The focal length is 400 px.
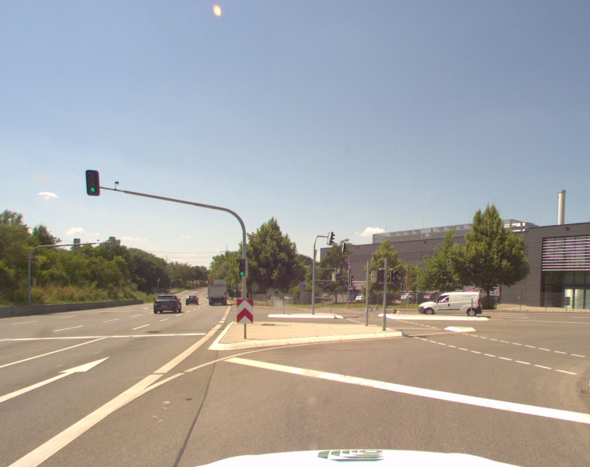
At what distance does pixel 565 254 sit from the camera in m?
52.0

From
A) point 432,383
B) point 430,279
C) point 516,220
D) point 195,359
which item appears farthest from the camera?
point 516,220

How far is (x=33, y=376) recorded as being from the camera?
26.4 ft

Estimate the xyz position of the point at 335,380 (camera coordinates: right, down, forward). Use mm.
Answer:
(753, 2612, 6914)

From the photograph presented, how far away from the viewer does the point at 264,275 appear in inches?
2006

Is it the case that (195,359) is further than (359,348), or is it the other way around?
(359,348)

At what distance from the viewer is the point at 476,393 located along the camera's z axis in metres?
5.93

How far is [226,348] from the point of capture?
11117 mm

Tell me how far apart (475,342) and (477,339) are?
124 cm

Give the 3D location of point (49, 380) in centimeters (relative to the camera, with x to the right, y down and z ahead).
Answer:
(-440, 266, 759)

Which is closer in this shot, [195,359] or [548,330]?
[195,359]

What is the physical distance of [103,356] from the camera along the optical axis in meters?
10.6

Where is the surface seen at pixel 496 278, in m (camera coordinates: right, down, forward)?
(18.60, 3.89, 34.61)

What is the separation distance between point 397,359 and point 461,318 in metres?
18.4

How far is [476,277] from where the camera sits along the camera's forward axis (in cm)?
3787

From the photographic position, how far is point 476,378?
718 cm

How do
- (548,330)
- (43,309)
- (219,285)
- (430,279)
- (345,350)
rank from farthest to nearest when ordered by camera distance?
(219,285)
(430,279)
(43,309)
(548,330)
(345,350)

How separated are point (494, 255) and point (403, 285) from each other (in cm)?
1106

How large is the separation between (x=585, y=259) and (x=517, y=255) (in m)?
25.3

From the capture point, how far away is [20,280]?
1653 inches

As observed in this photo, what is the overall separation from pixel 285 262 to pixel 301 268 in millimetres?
2339

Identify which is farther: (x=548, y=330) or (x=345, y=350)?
(x=548, y=330)

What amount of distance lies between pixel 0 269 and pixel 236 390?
35785mm
